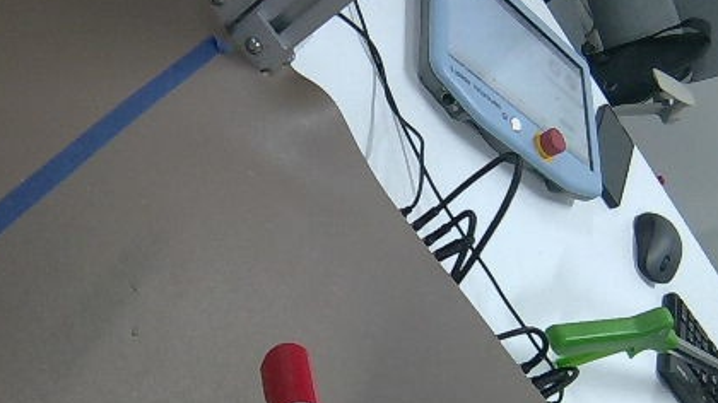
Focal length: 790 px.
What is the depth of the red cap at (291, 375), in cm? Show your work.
Real size ≈ 1.5 cm
Edges: (261, 382), (312, 372)
Size in pixels = sqrt((312 - 261)^2 + (382 - 372)^2) = 52 px
Distance = focal length * real size / size in pixels = 790 * 1.5 / 52 = 22.8 cm
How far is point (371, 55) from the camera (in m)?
0.745
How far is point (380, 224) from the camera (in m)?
0.491
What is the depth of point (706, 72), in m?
1.941
